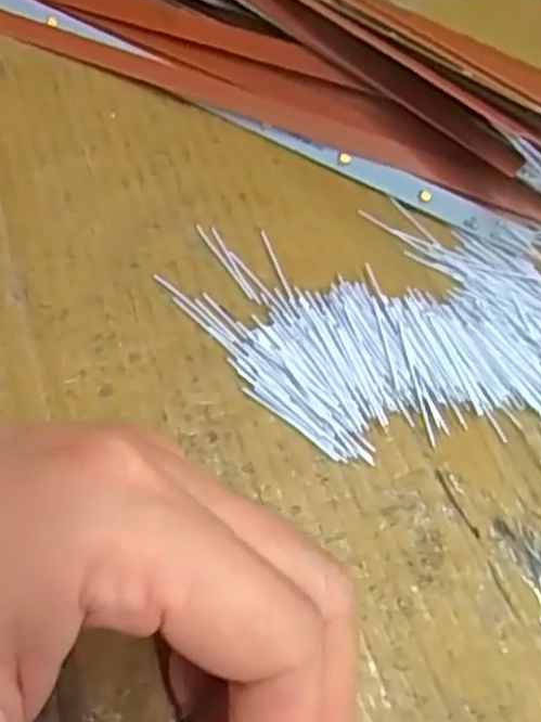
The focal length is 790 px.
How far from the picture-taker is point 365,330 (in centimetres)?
25.2

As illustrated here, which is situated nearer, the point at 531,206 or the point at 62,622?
the point at 62,622

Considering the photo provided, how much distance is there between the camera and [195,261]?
26.8 centimetres

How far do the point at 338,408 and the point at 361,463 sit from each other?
0.71 inches

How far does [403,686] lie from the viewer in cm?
19.7

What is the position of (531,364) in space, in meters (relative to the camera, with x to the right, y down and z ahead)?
(0.084, 0.001, 0.254)

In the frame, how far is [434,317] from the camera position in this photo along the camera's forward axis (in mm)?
257

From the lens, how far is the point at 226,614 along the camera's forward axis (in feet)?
0.44

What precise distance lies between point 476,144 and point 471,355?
8.0 centimetres

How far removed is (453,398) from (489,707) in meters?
0.09

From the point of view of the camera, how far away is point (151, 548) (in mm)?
129

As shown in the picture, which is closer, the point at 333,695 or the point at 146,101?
the point at 333,695

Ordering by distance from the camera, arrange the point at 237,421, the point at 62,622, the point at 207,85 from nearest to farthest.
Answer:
the point at 62,622, the point at 237,421, the point at 207,85

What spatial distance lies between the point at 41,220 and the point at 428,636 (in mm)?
182

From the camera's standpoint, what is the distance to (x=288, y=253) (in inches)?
11.01

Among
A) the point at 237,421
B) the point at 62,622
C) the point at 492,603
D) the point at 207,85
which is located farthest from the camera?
the point at 207,85

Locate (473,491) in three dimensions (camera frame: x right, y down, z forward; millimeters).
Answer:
(59, 38, 228)

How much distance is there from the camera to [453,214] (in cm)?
28.5

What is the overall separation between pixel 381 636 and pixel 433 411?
7.0 cm

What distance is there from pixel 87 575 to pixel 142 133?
0.21 meters

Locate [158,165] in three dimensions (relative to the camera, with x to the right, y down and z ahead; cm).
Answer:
(-4.1, -7.1, 29.1)

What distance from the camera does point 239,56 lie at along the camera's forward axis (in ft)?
1.01

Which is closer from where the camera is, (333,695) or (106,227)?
(333,695)
